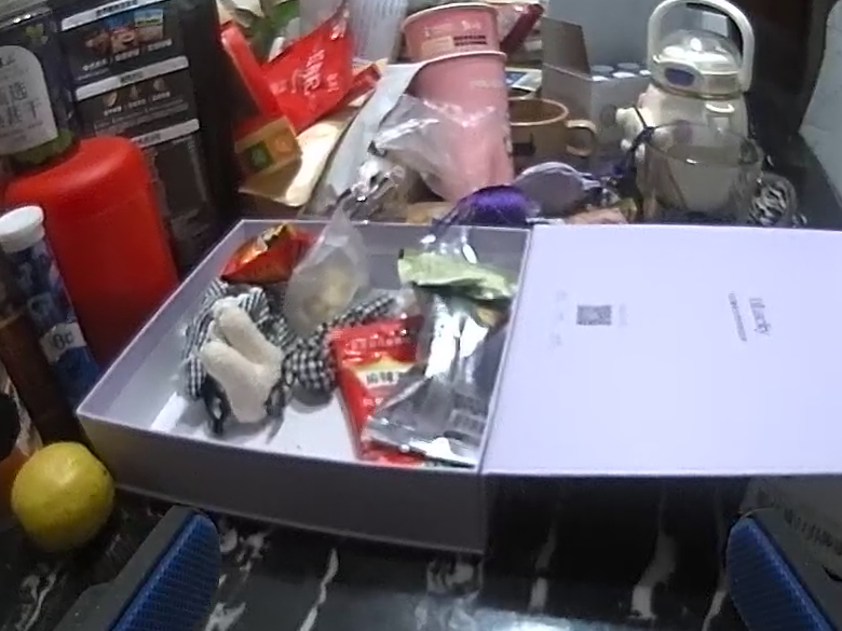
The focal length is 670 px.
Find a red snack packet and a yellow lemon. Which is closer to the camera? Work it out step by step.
Red snack packet: at (269, 256), depth ≈ 40.7 cm
Yellow lemon: at (65, 494), depth ≈ 28.1 cm
Comparison: 28.1 < 40.7
Closer to the camera: yellow lemon
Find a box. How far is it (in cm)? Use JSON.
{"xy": [659, 348], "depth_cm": 32.1}
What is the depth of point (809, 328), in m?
0.319
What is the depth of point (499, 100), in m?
0.534
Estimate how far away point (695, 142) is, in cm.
50.3
